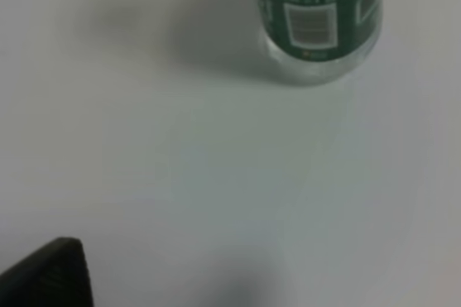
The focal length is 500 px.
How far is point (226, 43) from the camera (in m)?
0.232
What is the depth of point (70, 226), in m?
0.203
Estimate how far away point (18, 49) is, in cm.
24.7
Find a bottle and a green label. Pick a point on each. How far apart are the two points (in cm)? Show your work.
Bottle: at (319, 1), depth ≈ 17.3 cm
Green label: at (320, 25), depth ≈ 18.5 cm
Offset in the image plane ≈ 0.6 cm
Depth offset = 18.5 - 17.3 = 1.2 cm
Distance = √(offset in the image plane² + depth offset²) = √(0.6² + 1.2²) = 1.3 cm
